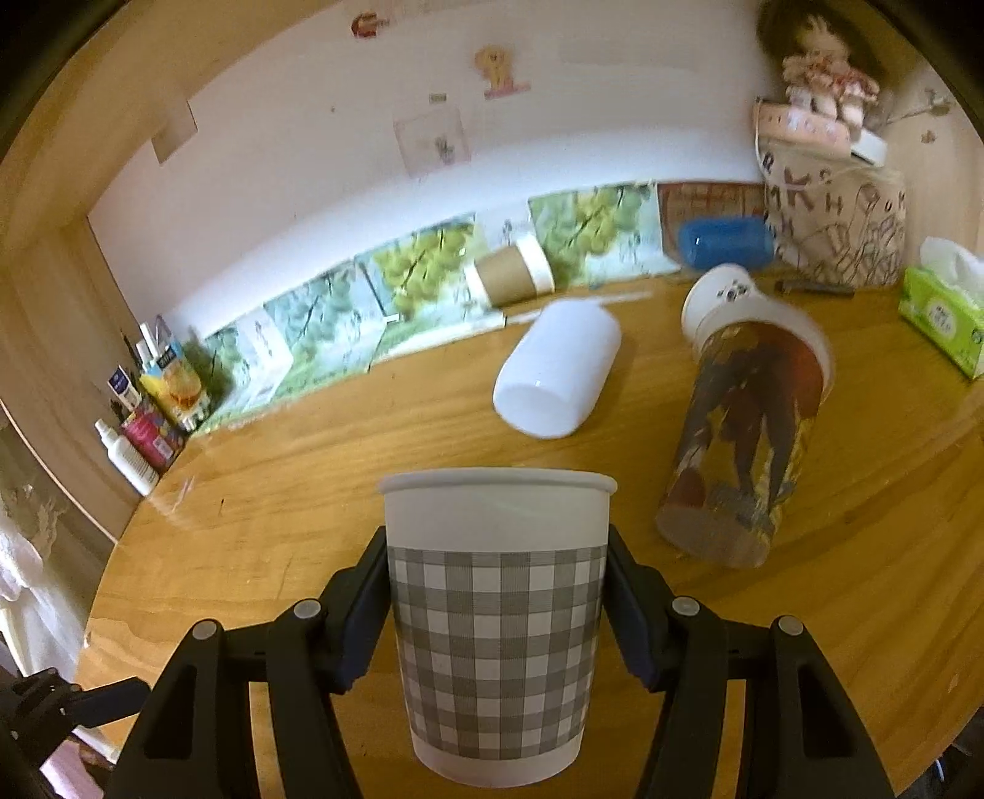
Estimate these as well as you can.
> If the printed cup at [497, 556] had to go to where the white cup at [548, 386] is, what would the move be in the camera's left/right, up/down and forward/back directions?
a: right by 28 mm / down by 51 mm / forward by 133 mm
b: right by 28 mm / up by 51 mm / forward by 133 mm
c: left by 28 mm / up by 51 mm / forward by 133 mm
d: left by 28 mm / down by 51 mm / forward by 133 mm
b
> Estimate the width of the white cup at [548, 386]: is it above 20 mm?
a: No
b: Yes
b
